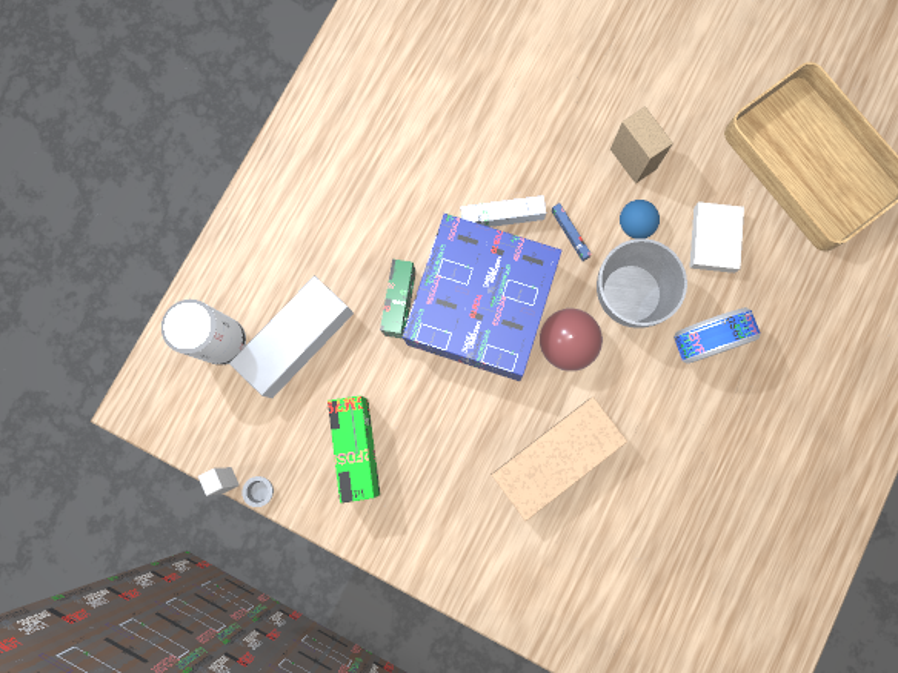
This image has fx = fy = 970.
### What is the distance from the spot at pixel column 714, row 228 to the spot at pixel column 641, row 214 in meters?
0.085

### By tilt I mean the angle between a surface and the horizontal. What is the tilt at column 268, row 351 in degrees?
0

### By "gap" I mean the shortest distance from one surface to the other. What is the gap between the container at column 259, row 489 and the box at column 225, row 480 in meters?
0.007

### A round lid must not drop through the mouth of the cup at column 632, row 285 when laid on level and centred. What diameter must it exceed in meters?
0.084

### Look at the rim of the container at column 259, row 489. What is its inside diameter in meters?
0.022

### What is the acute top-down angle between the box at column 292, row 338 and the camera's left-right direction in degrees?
47

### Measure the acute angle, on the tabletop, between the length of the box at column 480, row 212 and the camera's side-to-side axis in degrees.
8

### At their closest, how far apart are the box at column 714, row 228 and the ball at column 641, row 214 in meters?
0.041

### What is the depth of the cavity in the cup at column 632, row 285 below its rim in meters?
0.076

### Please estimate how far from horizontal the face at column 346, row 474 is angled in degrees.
0

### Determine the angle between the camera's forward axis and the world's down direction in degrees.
7

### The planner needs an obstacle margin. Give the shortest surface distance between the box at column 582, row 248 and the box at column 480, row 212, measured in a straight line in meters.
0.009

